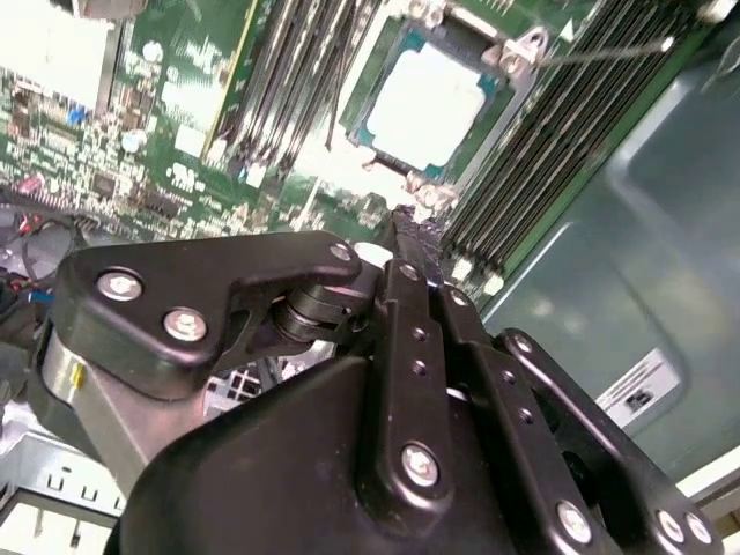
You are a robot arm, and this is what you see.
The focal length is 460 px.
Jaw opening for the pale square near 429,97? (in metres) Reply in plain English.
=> Edge to edge, the pale square near 429,97 spans 0.043 m.
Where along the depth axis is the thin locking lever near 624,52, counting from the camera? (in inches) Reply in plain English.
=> The thin locking lever near 624,52 sits 7.6 in from the camera.
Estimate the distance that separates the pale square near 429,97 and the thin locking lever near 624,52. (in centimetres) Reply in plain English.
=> distance from the pale square near 429,97 to the thin locking lever near 624,52 is roughly 8.5 cm
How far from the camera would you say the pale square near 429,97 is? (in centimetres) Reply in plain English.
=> The pale square near 429,97 appears at a camera distance of 20.3 cm.
